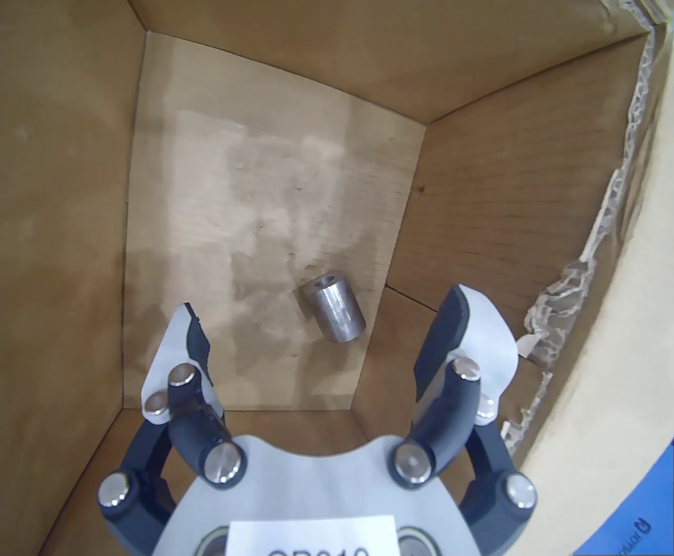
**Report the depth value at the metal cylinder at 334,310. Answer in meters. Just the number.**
0.203

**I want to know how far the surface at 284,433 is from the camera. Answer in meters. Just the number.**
0.227

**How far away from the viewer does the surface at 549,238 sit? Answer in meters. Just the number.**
0.121

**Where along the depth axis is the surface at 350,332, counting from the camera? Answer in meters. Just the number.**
0.209

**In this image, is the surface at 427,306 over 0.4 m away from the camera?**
nope

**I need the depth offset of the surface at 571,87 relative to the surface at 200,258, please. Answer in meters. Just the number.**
-0.083

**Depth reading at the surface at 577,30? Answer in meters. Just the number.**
0.094

